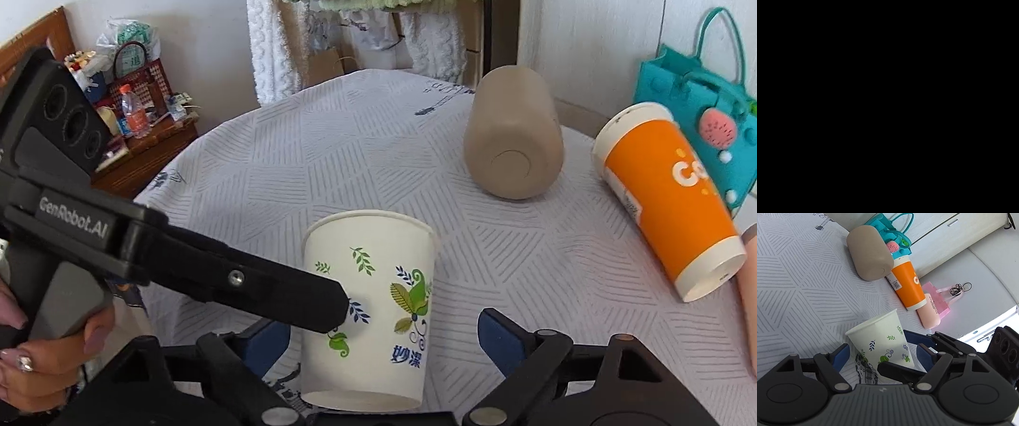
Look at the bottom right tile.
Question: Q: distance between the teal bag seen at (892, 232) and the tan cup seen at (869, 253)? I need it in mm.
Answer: 510 millimetres

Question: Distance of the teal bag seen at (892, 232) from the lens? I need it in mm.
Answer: 617 millimetres

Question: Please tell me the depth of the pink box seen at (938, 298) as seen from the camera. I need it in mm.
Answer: 947 millimetres

